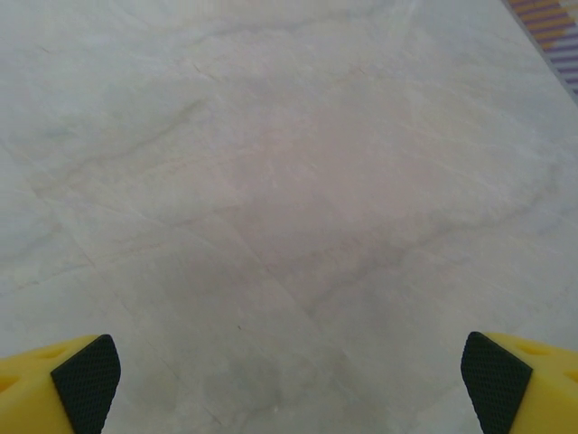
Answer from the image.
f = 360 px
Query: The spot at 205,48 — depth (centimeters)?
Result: 21.8 centimeters, roughly.
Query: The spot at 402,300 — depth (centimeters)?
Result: 16.4 centimeters, roughly.
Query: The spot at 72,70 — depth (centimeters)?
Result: 19.9 centimeters, roughly.
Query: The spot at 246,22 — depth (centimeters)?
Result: 23.2 centimeters, roughly.
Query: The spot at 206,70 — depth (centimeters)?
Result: 21.0 centimeters, roughly.
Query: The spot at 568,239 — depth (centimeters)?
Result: 18.9 centimeters, roughly.
